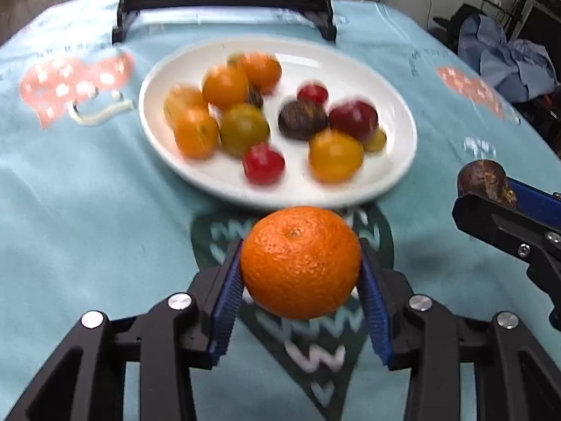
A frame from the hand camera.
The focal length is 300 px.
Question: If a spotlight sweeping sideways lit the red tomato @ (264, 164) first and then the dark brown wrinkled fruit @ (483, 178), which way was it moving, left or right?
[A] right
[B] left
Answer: [A] right

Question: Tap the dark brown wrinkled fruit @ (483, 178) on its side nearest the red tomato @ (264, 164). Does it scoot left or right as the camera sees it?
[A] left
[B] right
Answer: [B] right

